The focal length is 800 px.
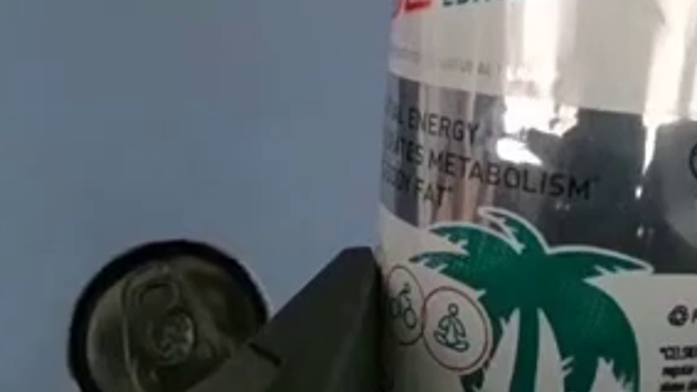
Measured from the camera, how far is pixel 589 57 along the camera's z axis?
75mm

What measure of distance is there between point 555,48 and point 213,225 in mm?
335

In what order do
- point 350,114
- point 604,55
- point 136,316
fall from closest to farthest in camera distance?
point 604,55 → point 136,316 → point 350,114

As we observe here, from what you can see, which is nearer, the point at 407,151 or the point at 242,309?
the point at 407,151

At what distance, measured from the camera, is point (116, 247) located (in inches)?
15.49

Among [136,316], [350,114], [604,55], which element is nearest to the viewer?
[604,55]

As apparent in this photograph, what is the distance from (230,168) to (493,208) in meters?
0.335

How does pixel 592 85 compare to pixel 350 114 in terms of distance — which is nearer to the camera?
pixel 592 85

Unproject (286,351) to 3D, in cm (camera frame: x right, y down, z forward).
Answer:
(-0.5, 1.4, 7.8)

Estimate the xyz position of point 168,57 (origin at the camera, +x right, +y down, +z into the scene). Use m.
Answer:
(-0.088, -0.070, 0.424)

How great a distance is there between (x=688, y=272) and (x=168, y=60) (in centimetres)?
37.5

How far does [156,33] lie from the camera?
42.8cm

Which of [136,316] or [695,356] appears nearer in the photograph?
[695,356]

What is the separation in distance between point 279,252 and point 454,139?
0.318m

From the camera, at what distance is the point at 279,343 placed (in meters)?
0.080

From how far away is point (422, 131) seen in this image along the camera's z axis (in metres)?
0.088

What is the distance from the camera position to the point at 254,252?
1.302ft

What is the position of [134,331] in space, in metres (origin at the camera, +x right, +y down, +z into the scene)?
(-0.056, 0.036, 0.235)

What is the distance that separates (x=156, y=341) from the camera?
23.5 cm

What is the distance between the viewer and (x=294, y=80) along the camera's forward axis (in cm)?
42.6

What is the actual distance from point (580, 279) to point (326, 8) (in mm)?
380

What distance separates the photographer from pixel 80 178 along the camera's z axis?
1.319ft

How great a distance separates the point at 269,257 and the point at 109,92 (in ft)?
0.371
